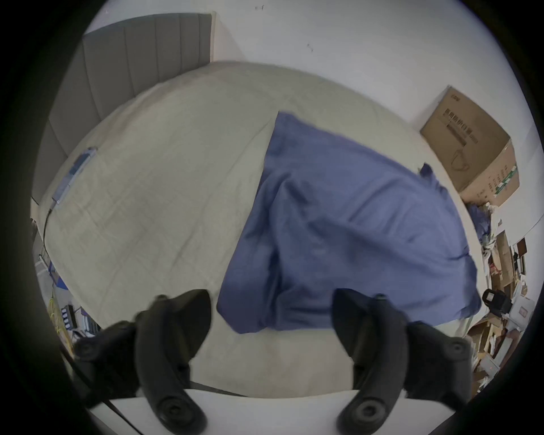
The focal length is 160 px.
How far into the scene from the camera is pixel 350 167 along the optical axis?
24.8 centimetres

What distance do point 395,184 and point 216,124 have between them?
1.149ft

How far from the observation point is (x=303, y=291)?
0.457ft

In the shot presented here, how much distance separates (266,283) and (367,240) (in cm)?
13.5

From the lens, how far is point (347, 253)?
170 millimetres

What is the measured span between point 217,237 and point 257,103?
32.2 cm

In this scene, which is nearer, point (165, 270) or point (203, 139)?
point (165, 270)

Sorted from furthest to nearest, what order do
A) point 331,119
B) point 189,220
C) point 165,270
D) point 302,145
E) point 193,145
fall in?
1. point 331,119
2. point 302,145
3. point 193,145
4. point 189,220
5. point 165,270

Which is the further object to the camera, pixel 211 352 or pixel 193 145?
pixel 193 145

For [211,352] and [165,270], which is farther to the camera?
[165,270]

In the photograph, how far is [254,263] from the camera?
14.7 cm

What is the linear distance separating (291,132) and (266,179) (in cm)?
13.1

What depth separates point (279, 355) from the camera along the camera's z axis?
0.112 m

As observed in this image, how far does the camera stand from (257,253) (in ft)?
0.501

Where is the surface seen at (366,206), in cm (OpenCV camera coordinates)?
(13.5, -1.6, 20.7)

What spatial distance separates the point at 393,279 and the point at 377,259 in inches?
1.60

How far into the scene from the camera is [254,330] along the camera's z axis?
0.120 meters

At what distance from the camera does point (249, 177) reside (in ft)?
0.651

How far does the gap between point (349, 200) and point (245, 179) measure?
0.143 metres

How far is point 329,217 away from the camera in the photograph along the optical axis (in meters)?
0.182

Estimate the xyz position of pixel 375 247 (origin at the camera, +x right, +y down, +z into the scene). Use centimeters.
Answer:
(13.2, 3.7, 17.6)

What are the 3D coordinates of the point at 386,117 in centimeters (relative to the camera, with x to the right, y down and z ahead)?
(53.4, -47.0, 52.8)

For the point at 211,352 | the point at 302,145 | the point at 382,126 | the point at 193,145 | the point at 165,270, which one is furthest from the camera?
the point at 382,126
